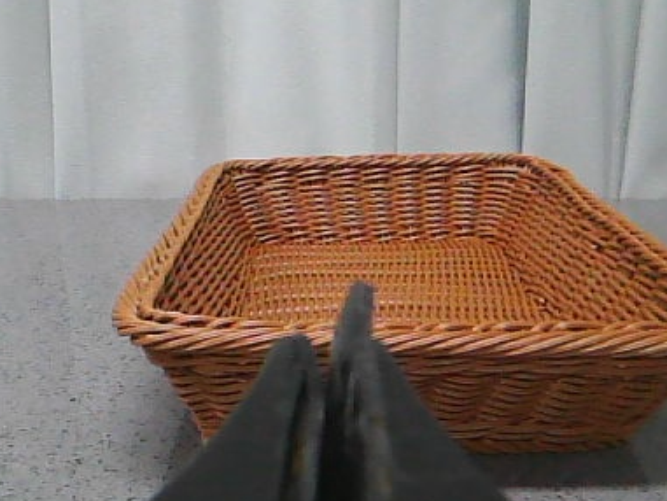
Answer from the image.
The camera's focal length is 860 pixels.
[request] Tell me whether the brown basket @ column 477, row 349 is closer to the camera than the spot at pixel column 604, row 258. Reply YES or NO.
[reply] YES
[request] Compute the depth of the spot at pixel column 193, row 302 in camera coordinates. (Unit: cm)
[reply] From the lens, the spot at pixel column 193, row 302 is about 41.9 cm away.
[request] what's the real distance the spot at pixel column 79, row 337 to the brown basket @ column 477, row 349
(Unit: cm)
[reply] The direct distance between the spot at pixel column 79, row 337 and the brown basket @ column 477, row 349 works out to 26.1 cm.
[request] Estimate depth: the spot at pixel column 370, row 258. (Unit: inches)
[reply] From where the picture was taken, the spot at pixel column 370, row 258 is about 22.8 in away.
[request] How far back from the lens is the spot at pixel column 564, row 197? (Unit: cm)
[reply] From the viewpoint of this photo, the spot at pixel column 564, row 197 is 52.2 cm away.
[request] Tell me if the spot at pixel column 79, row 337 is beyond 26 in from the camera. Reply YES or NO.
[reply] NO
